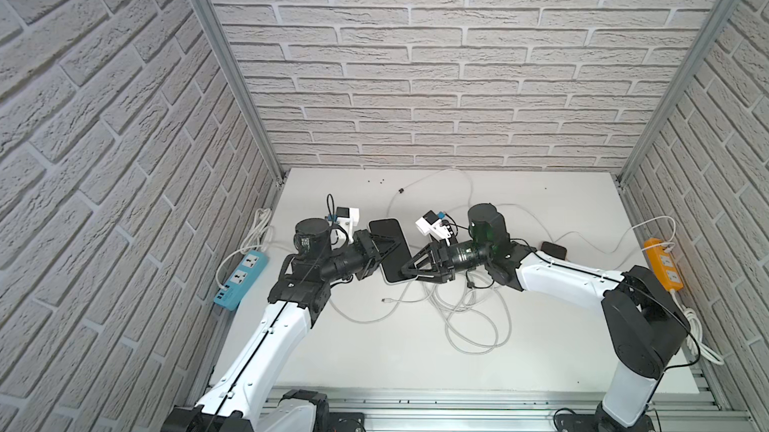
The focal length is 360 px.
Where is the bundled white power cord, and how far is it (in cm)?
(257, 237), 108.7 cm
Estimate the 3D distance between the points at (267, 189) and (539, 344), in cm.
96.0
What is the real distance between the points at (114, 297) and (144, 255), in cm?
8.8
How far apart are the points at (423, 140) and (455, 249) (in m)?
0.526
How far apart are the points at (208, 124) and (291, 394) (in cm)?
65.3
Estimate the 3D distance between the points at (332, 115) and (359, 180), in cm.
24.2
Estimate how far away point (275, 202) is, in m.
1.205
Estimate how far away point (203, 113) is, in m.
0.859
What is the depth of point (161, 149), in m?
0.723
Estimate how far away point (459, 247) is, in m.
0.730
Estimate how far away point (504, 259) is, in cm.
68.3
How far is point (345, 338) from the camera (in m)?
0.914
